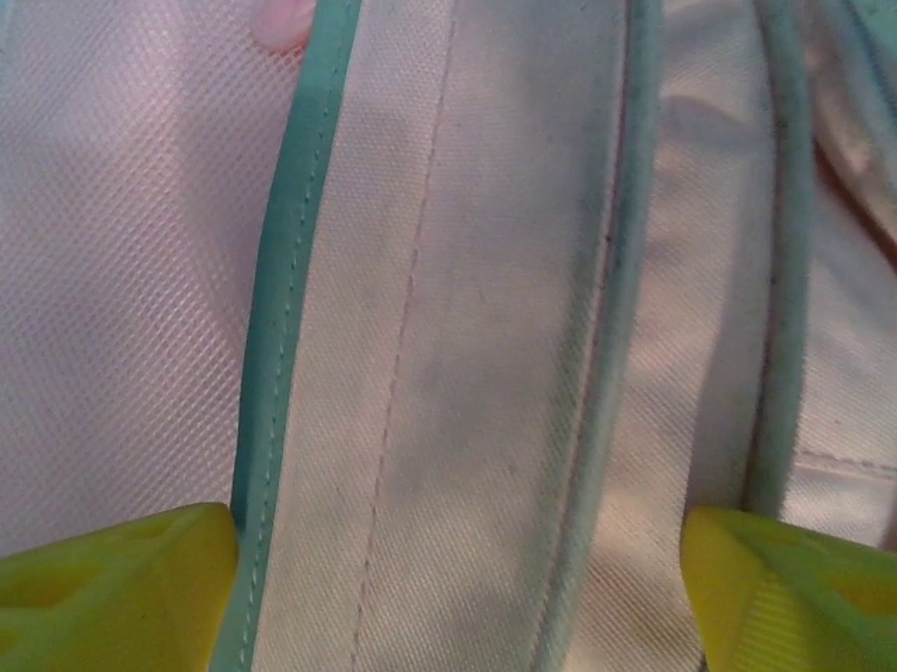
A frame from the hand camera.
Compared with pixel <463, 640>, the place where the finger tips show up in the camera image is higher.
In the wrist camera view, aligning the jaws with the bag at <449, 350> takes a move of 0 inches to the left and 1 inch up.
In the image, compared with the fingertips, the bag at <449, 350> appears higher.
